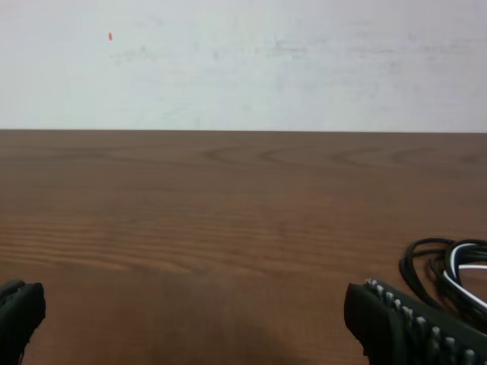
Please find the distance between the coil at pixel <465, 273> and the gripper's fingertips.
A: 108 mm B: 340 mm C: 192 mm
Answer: B
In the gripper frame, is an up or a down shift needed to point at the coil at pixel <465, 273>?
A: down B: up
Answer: A
